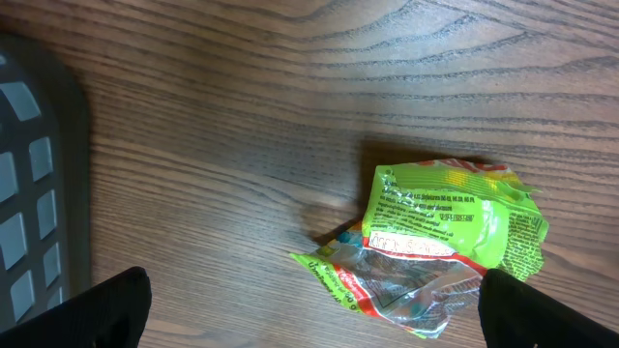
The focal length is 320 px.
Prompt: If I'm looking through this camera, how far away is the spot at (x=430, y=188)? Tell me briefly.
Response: The camera is separated from the spot at (x=430, y=188) by 16.0 centimetres.

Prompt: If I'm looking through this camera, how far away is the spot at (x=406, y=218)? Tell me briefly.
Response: The camera is separated from the spot at (x=406, y=218) by 16.5 centimetres.

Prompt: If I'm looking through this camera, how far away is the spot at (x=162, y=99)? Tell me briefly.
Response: The camera is separated from the spot at (x=162, y=99) by 19.8 centimetres.

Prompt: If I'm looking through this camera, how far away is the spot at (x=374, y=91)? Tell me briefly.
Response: The camera is separated from the spot at (x=374, y=91) by 18.8 centimetres.

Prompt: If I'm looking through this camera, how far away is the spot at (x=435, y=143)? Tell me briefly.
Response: The camera is separated from the spot at (x=435, y=143) by 19.8 centimetres.

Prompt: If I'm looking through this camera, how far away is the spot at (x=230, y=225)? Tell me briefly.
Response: The camera is separated from the spot at (x=230, y=225) by 23.4 centimetres.

